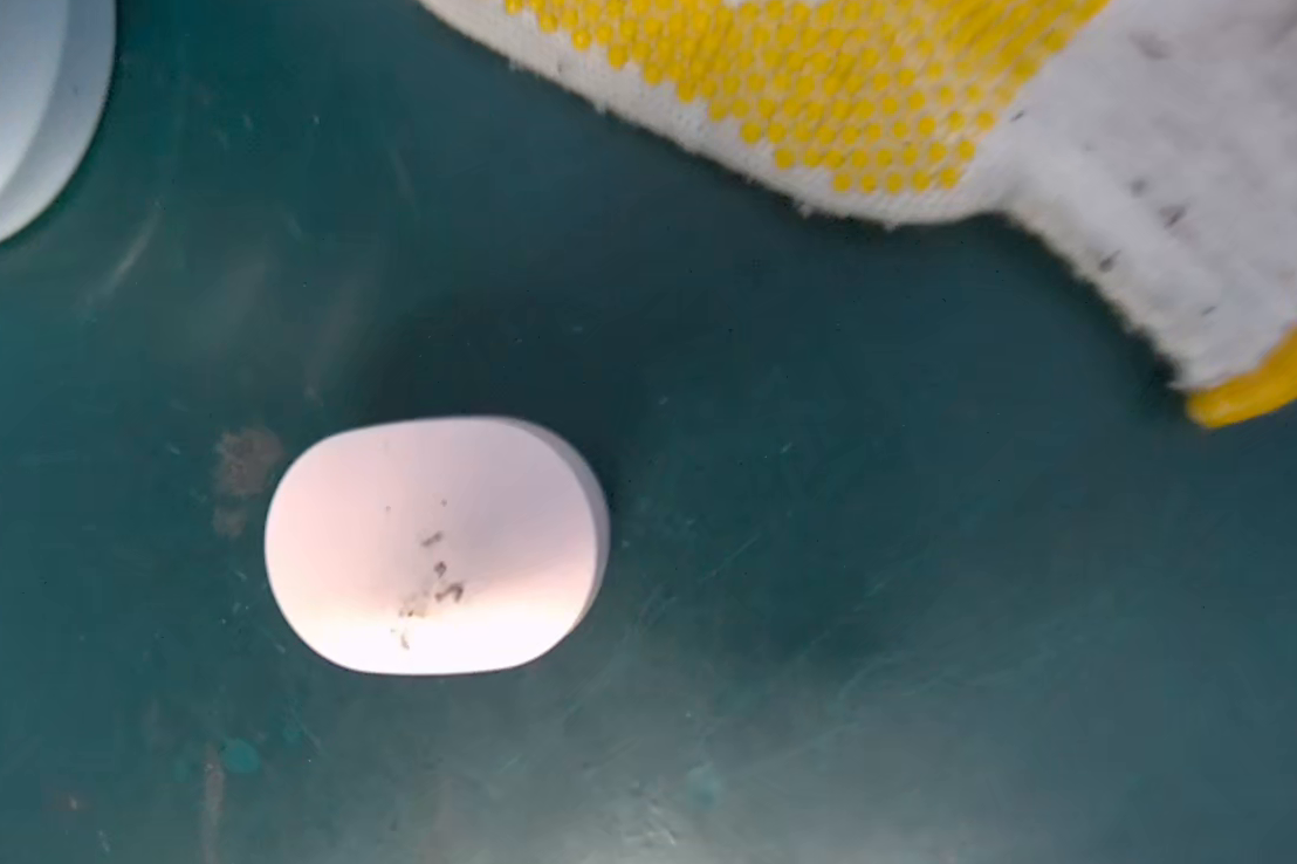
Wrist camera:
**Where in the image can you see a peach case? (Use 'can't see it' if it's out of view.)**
(437, 547)

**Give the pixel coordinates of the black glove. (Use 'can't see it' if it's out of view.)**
can't see it

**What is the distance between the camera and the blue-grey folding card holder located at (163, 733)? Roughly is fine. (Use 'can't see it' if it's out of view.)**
can't see it

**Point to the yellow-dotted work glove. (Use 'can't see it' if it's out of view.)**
(1022, 43)

